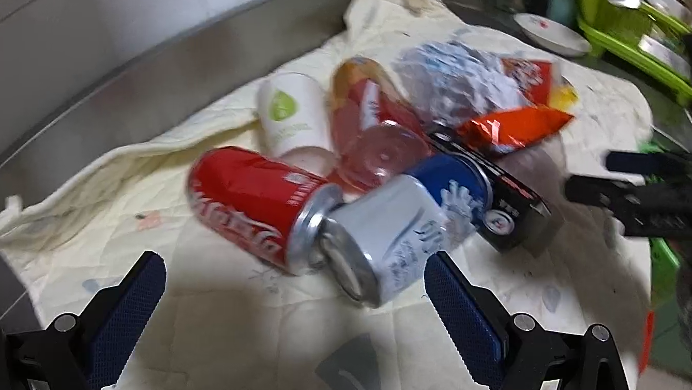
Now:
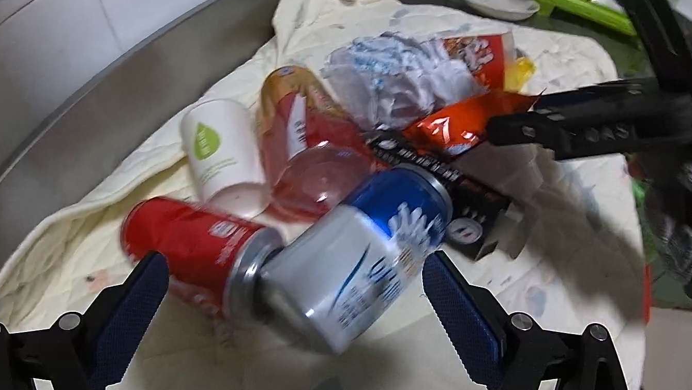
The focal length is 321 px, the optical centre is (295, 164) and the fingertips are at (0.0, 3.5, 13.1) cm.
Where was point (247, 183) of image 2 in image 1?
[317, 148]
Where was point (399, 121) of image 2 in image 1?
[454, 119]
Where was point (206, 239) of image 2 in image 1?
[278, 184]
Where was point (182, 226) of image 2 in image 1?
[255, 172]
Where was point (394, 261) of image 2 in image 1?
[441, 226]
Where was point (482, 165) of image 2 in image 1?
[521, 168]
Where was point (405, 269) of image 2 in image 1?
[450, 236]
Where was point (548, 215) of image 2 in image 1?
[571, 228]
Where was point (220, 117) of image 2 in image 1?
[299, 88]
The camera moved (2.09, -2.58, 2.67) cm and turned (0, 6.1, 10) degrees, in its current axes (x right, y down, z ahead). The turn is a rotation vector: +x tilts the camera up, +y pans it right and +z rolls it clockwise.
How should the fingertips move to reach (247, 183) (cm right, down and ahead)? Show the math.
In image 1: (317, 148)
Lens distortion: small
Corrected for the turn = (317, 148) rotated by (0, -6.1, -10) degrees = (280, 147)
Shift in y = 147 − 183 = -36 px
Pixels from centre = 147 − 164 = -17 px
Depth = (focal length × move down − pixels from centre × move ahead) ÷ shift = (321 × (-2.58) − (-17) × 2.67) ÷ (-36) = (-828.18 − (-45.39)) ÷ (-36) = -782.79 ÷ (-36) = 21.7 cm
Right of the camera = (x − centre x) × depth ÷ focal length = (247 − 295) × 21.7 ÷ 321 = -3.2 cm
Down from the camera = (y − centre y) × depth ÷ focal length = (183 − 164) × 21.7 ÷ 321 = 1.3 cm
From the fingertips = (right, down, depth) − fingertips = (-3.2, 1.3, 21.7) − (0.0, 3.5, 13.1) = (-3.2, -2.2, 8.6) cm
Between the fingers? no
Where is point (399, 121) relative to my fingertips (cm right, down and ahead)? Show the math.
In image 1: (454, 119)
Lens distortion: too large to triangulate
Estimated depth ≈ 21.5 cm
Right of the camera ≈ 7.2 cm
Down from the camera ≈ -3.0 cm
From the fingertips = (right, down, depth) − fingertips = (7.2, -3.0, 21.5) − (0.0, 3.5, 13.1) = (7.2, -6.5, 8.4) cm
Between the fingers? no
